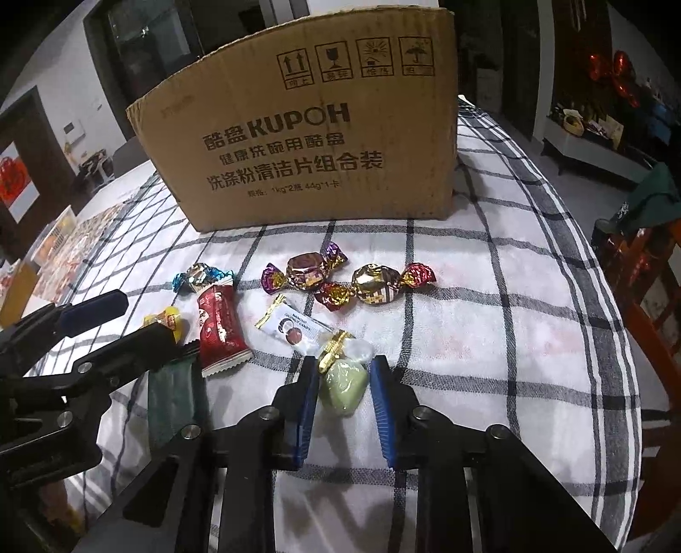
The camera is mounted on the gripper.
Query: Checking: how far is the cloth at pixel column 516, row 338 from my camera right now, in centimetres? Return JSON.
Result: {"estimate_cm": 12.2}
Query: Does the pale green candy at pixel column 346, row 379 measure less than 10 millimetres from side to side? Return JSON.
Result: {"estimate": false}
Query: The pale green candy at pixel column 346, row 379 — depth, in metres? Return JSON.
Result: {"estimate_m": 0.123}
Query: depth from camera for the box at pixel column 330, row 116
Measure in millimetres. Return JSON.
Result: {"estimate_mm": 127}
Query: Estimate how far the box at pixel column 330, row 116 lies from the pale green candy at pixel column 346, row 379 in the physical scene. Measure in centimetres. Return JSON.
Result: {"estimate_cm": 14.5}
